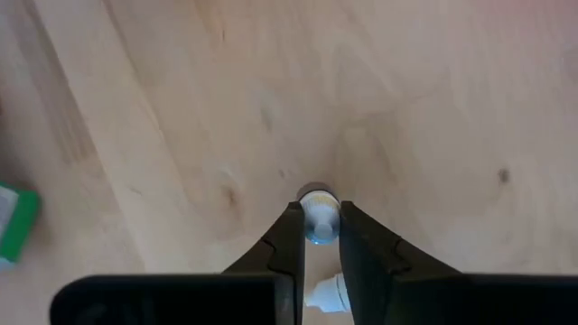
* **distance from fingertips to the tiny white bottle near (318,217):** 1.0 centimeters
